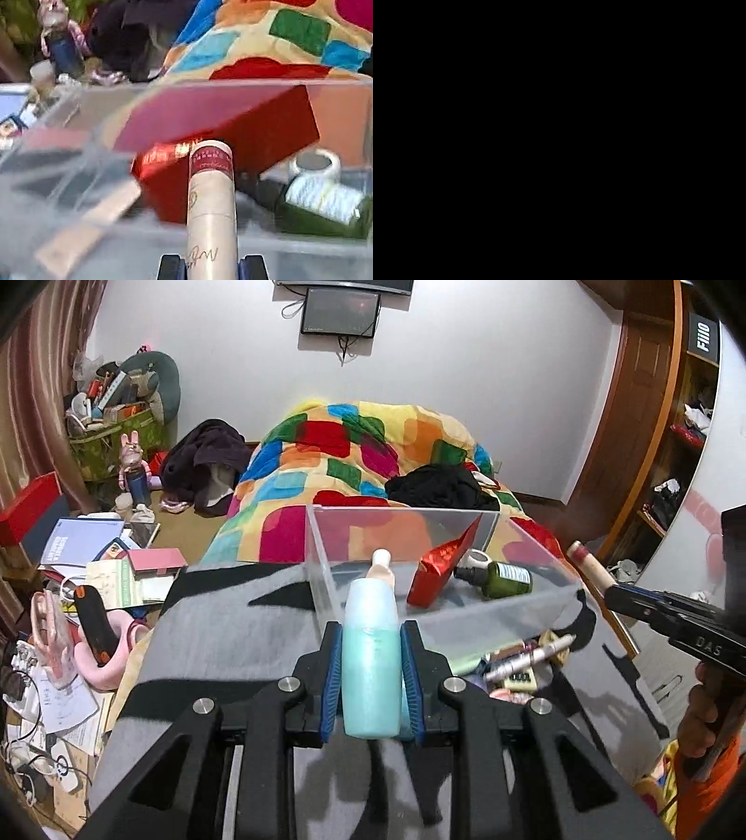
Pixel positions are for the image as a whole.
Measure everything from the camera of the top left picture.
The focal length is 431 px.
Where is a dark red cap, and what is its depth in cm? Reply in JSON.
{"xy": [211, 159], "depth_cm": 14.1}
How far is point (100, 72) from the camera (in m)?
1.143
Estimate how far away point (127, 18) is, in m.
0.989
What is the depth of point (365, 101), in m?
0.292
